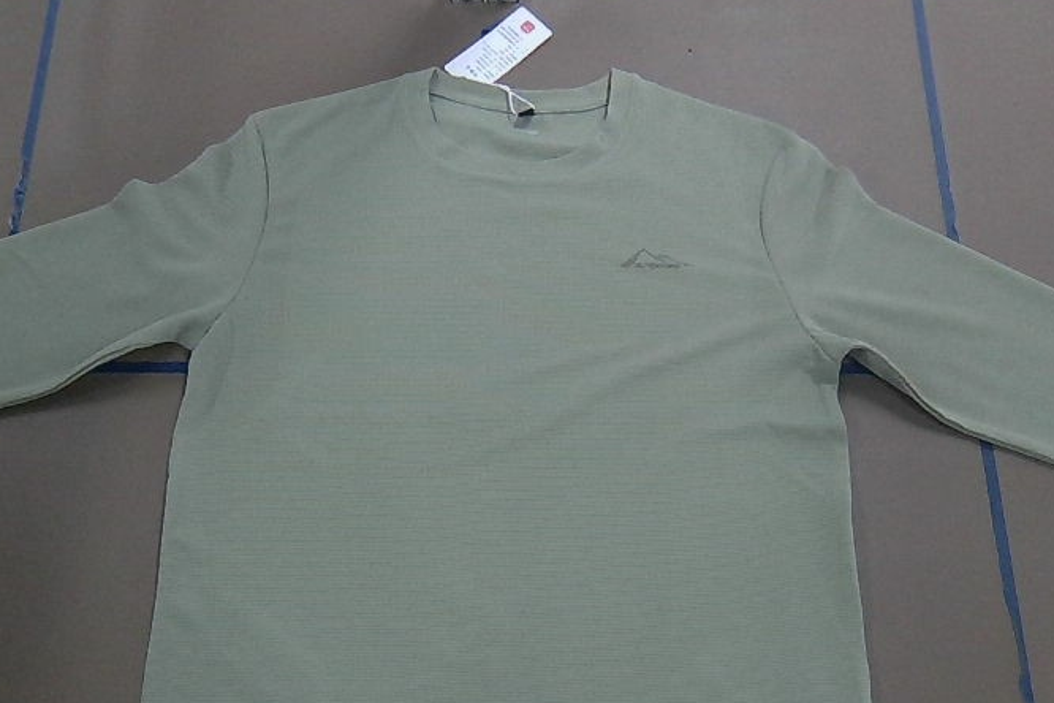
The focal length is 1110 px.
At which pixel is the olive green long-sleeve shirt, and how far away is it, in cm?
(505, 535), 85.0 cm
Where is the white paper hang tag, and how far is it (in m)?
(511, 38), 1.019 m
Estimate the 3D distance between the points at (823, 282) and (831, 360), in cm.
7.7
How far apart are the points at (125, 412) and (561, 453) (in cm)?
35.0
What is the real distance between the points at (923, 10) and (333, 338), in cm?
63.6
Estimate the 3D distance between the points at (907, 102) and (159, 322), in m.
0.684
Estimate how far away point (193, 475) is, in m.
0.861
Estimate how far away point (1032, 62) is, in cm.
101.8
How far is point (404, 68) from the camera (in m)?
1.000
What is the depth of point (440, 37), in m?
1.021
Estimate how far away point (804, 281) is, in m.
0.926
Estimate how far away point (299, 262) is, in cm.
93.0
